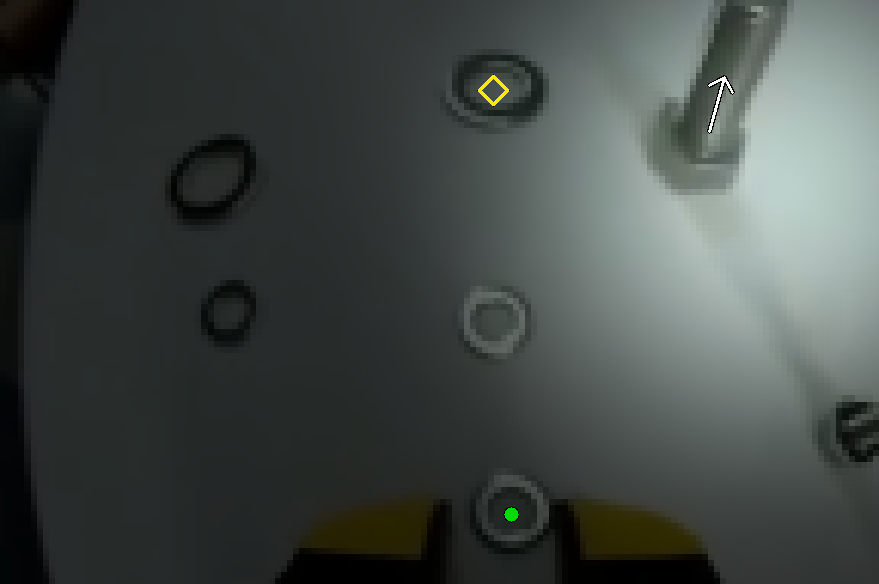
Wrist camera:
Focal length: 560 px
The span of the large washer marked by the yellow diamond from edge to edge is 1.4 in.
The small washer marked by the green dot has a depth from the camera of 4.8 in.
